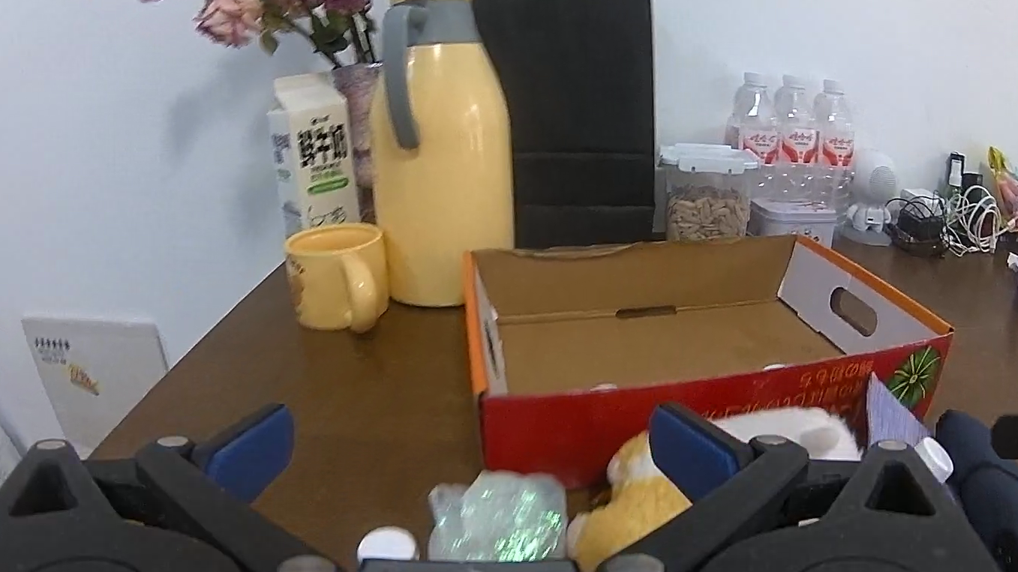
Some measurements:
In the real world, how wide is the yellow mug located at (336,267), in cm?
approx. 9.2 centimeters
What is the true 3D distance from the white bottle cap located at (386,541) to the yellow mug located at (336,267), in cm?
approx. 27.6 centimeters
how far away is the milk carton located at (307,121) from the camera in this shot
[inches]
approx. 22.5 inches
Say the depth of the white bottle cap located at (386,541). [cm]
approx. 25.3 centimeters
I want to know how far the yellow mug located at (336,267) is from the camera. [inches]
approx. 18.9 inches
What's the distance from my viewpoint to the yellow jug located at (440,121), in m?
approx. 0.485 meters
